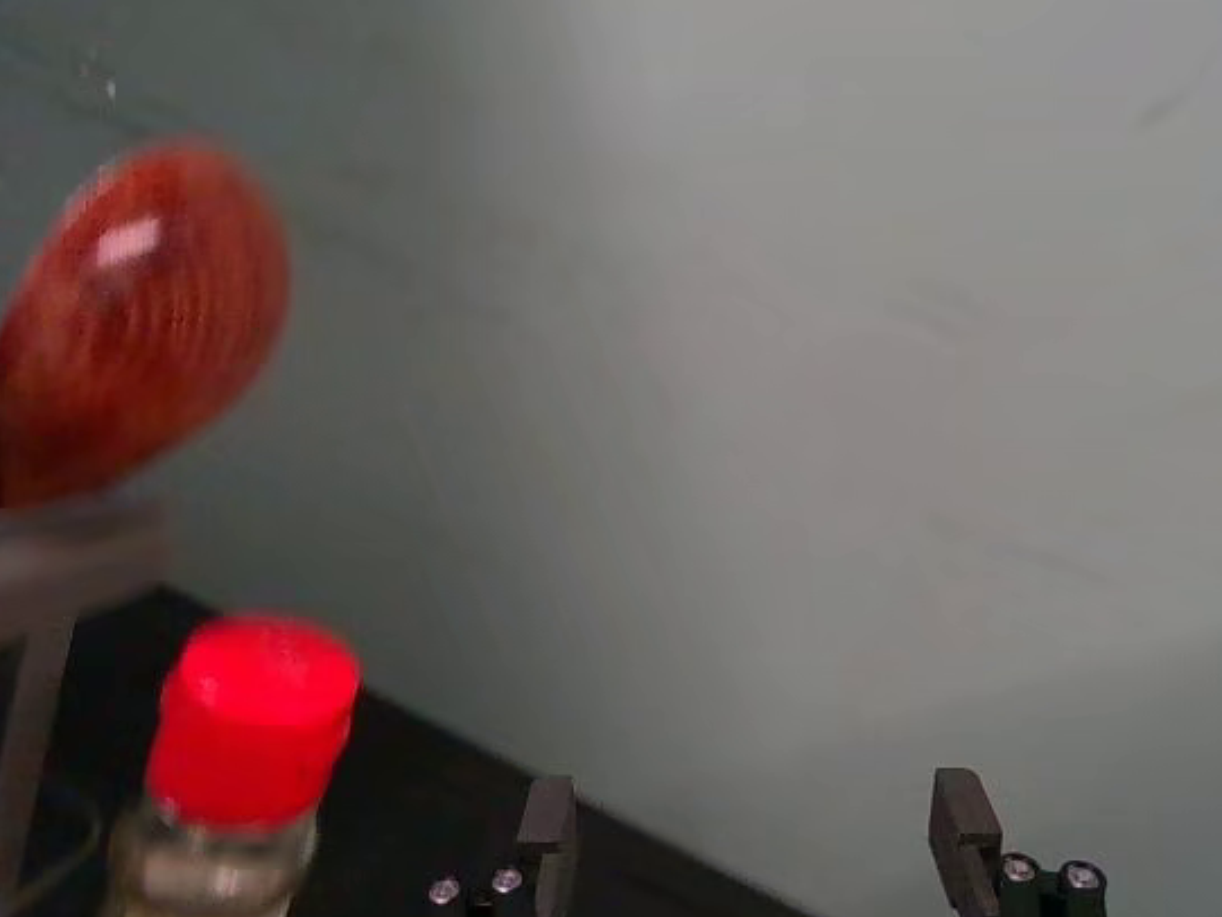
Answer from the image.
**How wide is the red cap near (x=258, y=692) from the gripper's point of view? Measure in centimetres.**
3.1 cm

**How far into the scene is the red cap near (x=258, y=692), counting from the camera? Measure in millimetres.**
147 mm

